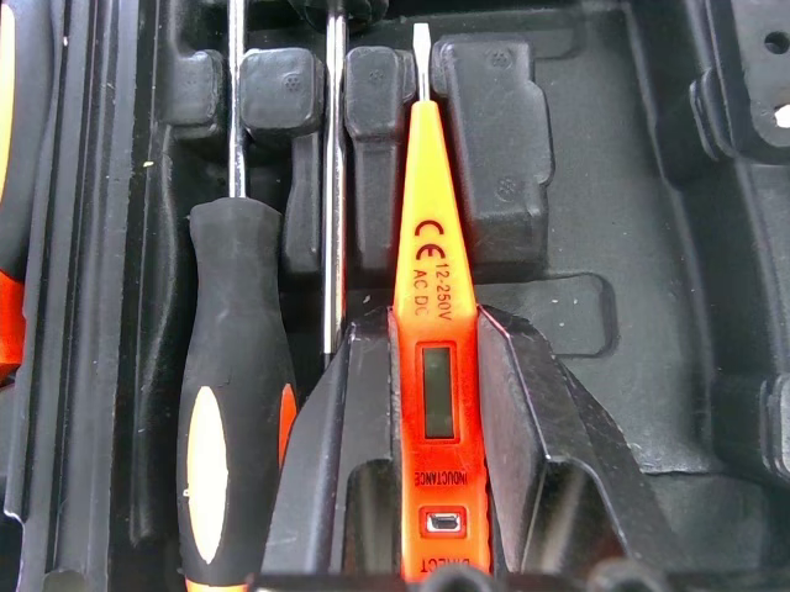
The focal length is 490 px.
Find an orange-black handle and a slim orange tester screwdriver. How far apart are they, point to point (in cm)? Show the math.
Orange-black handle: pixel (233, 407), depth ≈ 9.3 cm
Slim orange tester screwdriver: pixel (427, 270), depth ≈ 9.5 cm
Difference across the image ≈ 4.5 cm
Depth difference = 9.5 − 9.3 = 0.2 cm
Total distance = √(difference across the image² + depth difference²) = √(4.5² + 0.2²) = 4.5 cm
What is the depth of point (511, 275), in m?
0.107
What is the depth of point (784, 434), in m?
0.088
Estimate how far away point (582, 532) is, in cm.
5.9
